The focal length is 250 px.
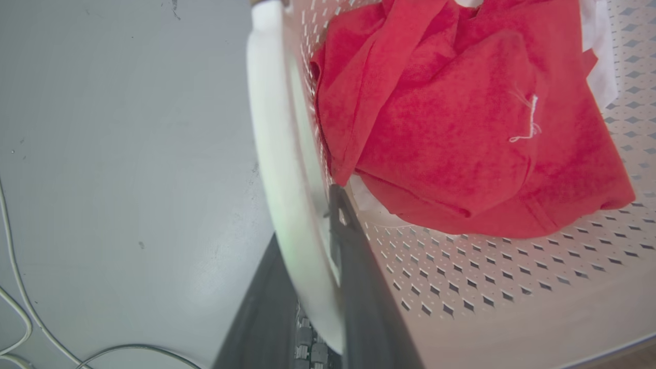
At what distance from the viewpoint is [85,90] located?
239mm

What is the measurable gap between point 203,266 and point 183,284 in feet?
0.123

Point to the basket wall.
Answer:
(513, 288)

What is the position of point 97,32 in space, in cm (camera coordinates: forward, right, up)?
(22.8, -22.6, 14.9)

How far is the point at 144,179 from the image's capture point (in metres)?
0.265

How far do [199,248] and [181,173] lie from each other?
0.290 ft

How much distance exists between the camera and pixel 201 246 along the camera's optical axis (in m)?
0.289

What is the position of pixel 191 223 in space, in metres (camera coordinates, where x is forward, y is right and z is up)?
(0.281, -0.153, -0.044)

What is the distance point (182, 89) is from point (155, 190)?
0.113 meters

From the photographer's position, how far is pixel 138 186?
10.51 inches

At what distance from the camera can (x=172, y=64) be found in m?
0.237

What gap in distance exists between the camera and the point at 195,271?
297 mm

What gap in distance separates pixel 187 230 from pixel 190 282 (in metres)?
0.068

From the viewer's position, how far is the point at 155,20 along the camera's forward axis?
227 mm

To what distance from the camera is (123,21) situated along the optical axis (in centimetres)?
22.7
